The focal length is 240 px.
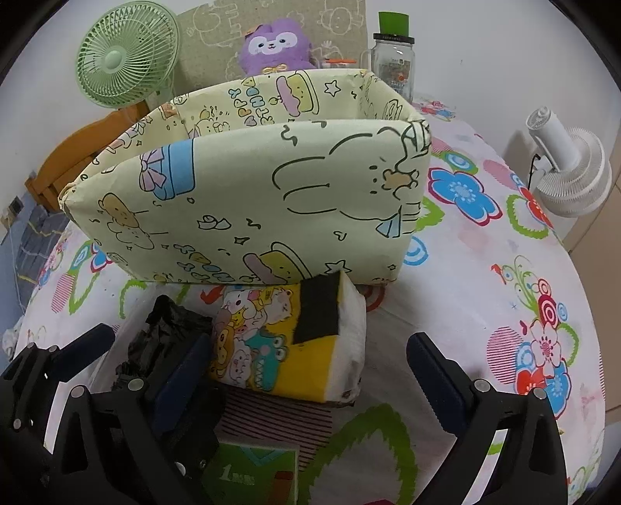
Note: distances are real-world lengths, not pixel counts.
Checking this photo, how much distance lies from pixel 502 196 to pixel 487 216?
0.05 metres

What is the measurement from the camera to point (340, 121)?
0.06 metres

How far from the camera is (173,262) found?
4.86 inches

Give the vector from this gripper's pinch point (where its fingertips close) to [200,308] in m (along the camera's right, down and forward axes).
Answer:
(-0.071, -0.009, 0.014)

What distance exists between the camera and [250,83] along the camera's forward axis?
0.16 metres

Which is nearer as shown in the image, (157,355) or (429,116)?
(157,355)

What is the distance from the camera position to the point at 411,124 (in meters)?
0.06

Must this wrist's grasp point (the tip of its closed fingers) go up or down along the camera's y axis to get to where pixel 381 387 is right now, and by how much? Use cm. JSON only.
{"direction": "down", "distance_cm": 2.5}

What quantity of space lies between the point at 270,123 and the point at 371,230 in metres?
0.16

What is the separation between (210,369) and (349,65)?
1.549ft

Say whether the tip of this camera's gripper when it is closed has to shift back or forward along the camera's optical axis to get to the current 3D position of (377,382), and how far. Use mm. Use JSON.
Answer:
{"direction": "back", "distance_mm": 21}

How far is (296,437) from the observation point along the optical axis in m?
0.10

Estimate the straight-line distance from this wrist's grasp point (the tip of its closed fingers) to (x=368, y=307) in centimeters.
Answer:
3.6

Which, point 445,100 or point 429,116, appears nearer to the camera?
point 429,116

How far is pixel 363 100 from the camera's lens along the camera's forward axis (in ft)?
0.47

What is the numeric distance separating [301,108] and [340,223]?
0.14m

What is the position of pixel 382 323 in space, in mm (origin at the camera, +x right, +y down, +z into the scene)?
(41, 32, 127)

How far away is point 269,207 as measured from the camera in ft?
0.29

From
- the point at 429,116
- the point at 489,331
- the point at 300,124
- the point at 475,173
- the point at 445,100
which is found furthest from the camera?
the point at 445,100

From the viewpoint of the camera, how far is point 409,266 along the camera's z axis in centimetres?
14.6

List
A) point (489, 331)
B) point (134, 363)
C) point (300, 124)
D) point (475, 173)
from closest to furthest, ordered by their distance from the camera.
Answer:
point (300, 124) → point (134, 363) → point (489, 331) → point (475, 173)

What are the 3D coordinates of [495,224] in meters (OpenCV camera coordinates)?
(0.163, -0.037, 0.160)

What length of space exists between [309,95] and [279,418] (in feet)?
0.76

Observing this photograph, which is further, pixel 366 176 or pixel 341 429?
pixel 341 429

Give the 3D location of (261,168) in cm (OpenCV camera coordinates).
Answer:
(-1.6, -3.2, 7.3)

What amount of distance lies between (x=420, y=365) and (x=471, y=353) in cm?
4.8

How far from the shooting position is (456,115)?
12.43 inches
